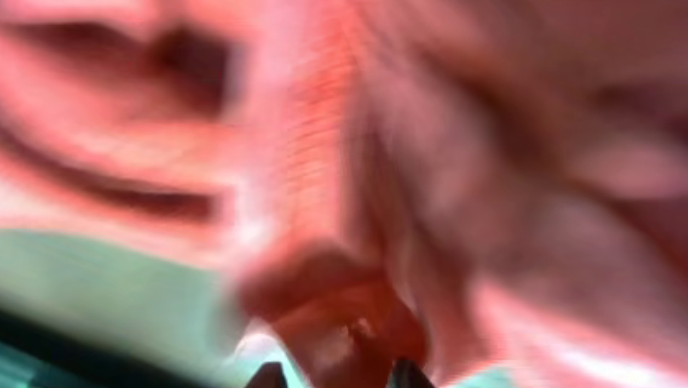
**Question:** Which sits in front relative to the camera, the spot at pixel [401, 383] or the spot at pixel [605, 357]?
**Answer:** The spot at pixel [401, 383].

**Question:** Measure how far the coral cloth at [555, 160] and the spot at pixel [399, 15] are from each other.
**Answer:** 4.2 cm.

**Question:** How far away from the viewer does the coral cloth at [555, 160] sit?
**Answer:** 10.6 cm.

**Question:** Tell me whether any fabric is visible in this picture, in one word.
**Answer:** Yes

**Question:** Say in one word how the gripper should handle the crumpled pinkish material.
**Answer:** Gently

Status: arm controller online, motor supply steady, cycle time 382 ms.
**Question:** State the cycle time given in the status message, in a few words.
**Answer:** 382 ms

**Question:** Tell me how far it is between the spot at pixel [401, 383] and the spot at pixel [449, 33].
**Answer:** 6.1 cm.

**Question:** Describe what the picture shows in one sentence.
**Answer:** A blurry close-up of crumpled coral-pink fabric over a pale green surface, with dark gripper tips at the bottom edge.

